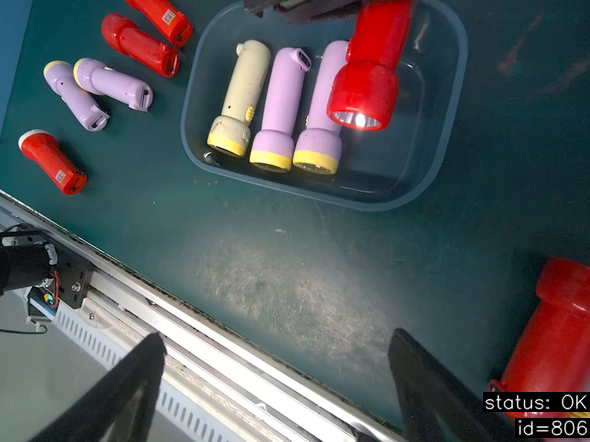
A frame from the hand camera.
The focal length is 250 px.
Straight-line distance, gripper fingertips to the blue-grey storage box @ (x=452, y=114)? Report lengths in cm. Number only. 19.9
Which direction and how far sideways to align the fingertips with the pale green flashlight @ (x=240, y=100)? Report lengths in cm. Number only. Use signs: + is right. -3.4
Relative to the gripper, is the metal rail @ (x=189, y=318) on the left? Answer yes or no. Yes
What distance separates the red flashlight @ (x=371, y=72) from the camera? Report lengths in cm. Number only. 17.0
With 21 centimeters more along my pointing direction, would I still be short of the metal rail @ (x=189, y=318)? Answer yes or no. No
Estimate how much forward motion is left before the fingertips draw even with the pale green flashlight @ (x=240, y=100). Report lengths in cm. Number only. 23.8
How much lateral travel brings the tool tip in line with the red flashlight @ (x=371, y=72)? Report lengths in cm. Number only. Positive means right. 6.9
